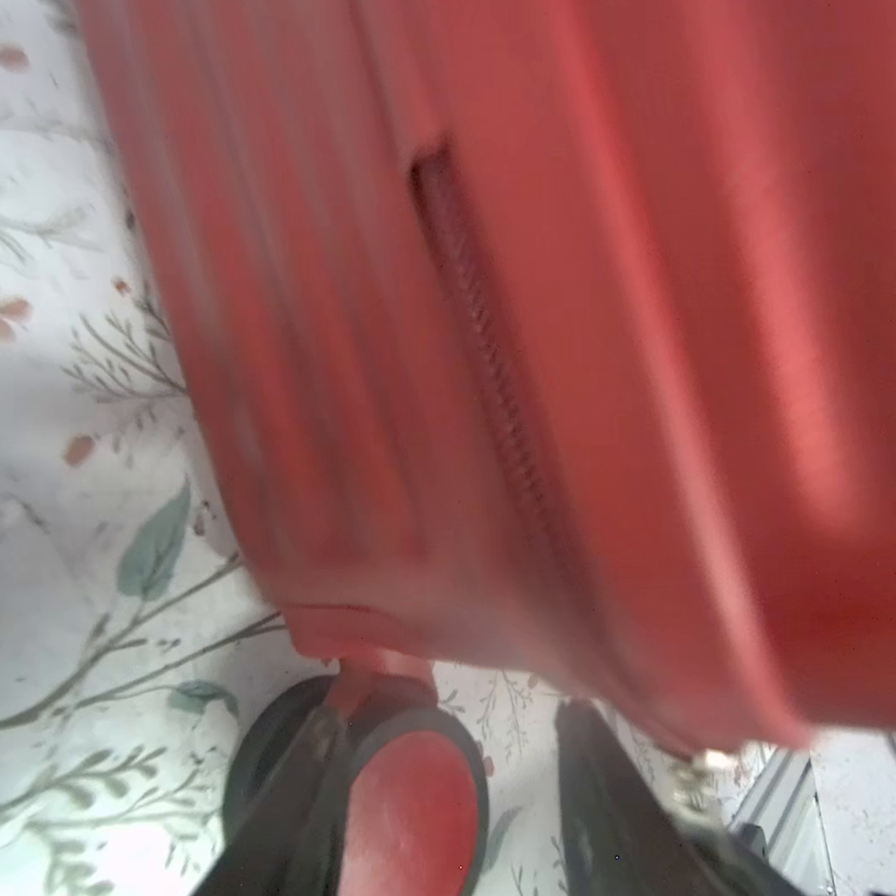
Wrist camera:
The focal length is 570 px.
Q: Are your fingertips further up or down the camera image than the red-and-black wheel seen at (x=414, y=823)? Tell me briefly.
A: The fingertips are further up in the camera image.
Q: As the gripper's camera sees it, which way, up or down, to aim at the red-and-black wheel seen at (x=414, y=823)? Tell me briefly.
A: In the picture, down.
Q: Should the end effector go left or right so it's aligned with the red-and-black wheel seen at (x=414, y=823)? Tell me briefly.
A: Left, no doubt.
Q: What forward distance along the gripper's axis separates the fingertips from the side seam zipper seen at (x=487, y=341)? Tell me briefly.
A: 15mm forward.
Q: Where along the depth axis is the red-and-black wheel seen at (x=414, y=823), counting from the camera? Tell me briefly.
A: Roughly 139mm.
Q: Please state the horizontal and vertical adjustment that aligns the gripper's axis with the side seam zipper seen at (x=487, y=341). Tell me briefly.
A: Go 2mm right and 59mm up.
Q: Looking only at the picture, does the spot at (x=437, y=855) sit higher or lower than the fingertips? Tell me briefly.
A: In the picture, the spot at (x=437, y=855) appears lower than the fingertips.
